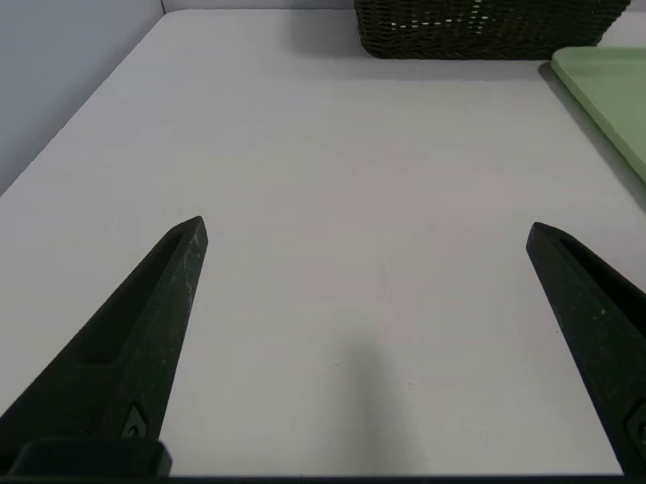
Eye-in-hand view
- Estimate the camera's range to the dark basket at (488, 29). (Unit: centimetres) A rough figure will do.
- roughly 41 cm
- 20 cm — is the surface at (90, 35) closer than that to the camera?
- nope
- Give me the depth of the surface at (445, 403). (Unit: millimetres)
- roughly 180 mm
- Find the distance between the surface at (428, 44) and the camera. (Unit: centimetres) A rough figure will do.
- roughly 42 cm
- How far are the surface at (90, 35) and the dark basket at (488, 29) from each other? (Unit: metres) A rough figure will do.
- roughly 0.37 m
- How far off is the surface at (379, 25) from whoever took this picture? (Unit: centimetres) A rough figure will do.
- roughly 41 cm
